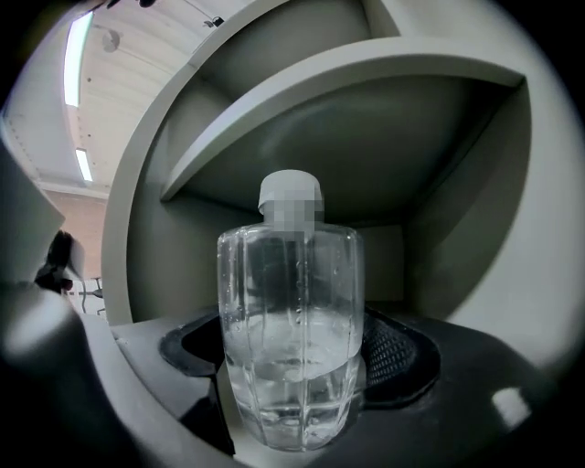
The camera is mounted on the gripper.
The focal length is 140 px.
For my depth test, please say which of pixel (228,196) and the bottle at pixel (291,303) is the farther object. Pixel (228,196).
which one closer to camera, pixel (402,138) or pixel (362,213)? Pixel (402,138).
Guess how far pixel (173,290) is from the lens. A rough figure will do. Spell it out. Thirteen centimetres.
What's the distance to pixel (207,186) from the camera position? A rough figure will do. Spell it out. Fifteen centimetres.
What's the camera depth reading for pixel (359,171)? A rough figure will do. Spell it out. Twelve centimetres.
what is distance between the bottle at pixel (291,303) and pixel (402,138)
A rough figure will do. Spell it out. Thirteen centimetres.
